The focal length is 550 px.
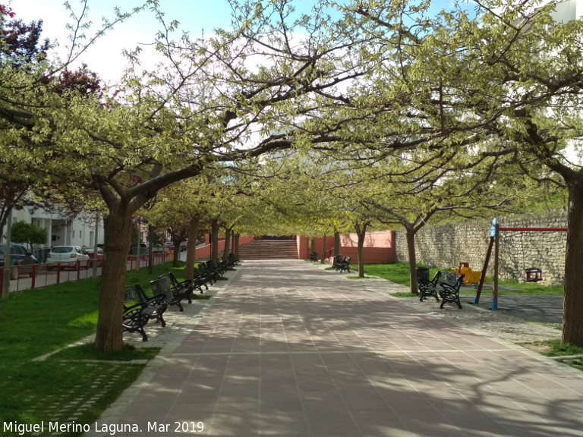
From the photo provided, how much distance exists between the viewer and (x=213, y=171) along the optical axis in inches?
367

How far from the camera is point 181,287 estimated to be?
13.7 metres

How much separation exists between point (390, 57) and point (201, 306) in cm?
925

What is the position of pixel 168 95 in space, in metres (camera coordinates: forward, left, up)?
(7.17, 1.59, 1.60)

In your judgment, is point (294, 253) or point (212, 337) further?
point (294, 253)

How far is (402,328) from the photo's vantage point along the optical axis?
10350mm

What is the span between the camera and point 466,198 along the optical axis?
44.9ft

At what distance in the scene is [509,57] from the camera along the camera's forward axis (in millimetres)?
5959

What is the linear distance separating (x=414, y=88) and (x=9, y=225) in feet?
43.7

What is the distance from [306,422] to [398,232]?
119 feet

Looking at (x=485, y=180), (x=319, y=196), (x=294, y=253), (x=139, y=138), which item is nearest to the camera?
(x=139, y=138)

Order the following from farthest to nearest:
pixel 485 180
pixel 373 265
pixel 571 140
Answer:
pixel 373 265 > pixel 571 140 > pixel 485 180

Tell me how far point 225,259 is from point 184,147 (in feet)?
73.4

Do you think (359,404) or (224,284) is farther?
(224,284)

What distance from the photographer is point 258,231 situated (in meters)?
33.3

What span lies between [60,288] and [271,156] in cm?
1075

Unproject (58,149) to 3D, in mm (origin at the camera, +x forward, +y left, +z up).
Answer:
(7026, 2922, 862)

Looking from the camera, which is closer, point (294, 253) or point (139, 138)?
point (139, 138)

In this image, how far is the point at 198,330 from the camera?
10.1 m

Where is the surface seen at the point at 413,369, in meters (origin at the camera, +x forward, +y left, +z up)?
(6.85, -1.55, -1.92)

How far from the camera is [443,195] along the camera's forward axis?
11762 mm

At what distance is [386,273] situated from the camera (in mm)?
28888

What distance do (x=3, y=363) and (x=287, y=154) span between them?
587 cm
